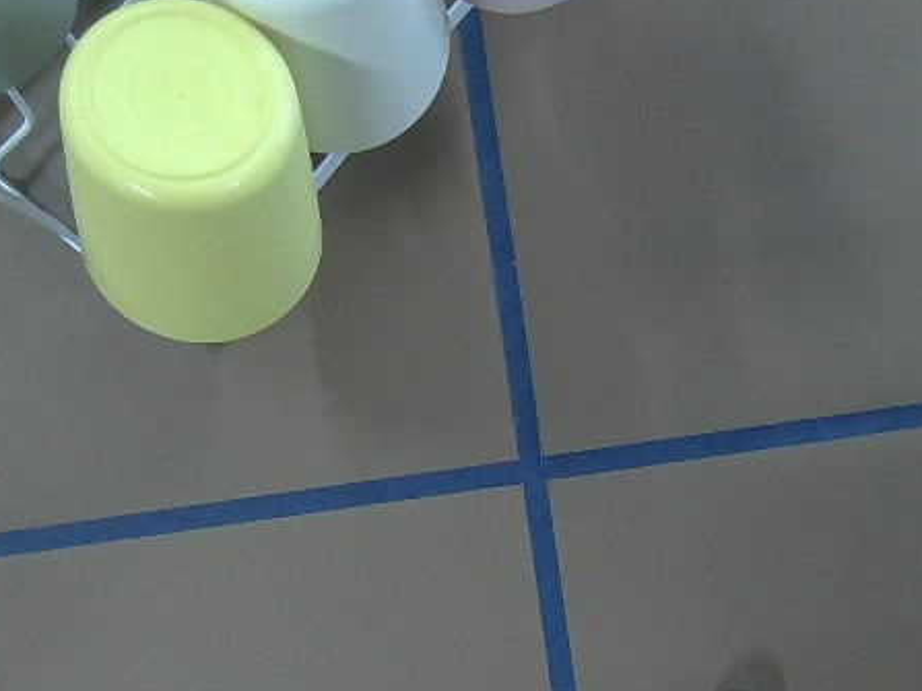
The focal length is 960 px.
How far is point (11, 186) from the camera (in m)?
0.386
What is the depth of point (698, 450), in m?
0.385
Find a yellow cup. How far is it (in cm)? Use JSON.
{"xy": [184, 130], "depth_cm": 23.4}
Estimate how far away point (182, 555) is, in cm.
38.7
